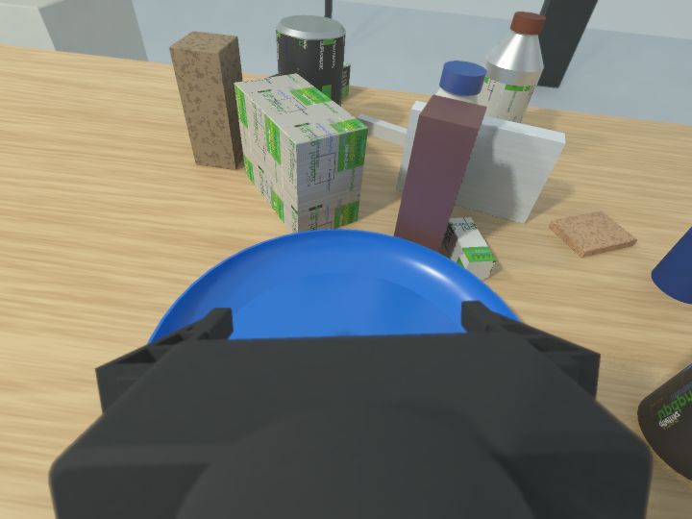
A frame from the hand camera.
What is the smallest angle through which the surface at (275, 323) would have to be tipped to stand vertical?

Roughly 90 degrees

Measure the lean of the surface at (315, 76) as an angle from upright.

Roughly 0 degrees

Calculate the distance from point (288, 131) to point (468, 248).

Roughly 16.2 cm

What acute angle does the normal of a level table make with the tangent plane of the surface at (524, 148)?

Roughly 0 degrees

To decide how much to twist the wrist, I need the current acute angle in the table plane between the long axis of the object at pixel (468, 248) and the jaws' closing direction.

Roughly 83 degrees

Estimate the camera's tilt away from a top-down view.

Roughly 45 degrees

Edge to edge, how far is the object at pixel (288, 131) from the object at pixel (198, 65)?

Roughly 1.3 cm

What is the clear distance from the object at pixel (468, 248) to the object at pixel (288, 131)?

Roughly 7.6 cm

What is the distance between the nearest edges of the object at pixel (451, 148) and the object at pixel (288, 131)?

Roughly 4.1 cm

